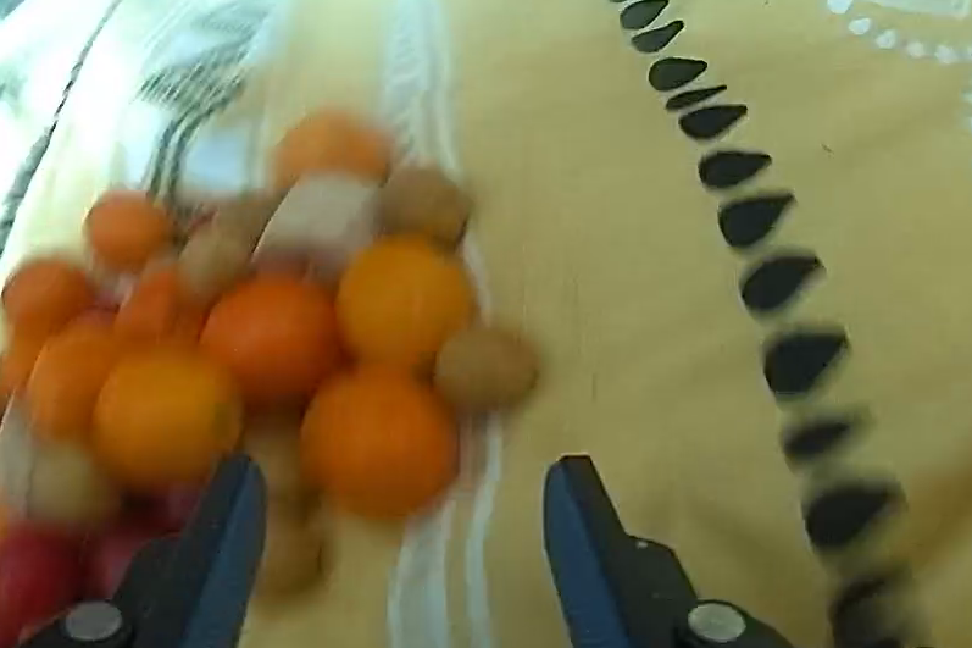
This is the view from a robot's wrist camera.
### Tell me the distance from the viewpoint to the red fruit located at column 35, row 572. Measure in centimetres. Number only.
17.1

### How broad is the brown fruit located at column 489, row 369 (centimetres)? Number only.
2.4

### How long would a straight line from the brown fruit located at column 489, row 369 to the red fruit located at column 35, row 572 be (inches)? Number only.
5.0

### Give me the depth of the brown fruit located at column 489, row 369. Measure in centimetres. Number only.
16.5

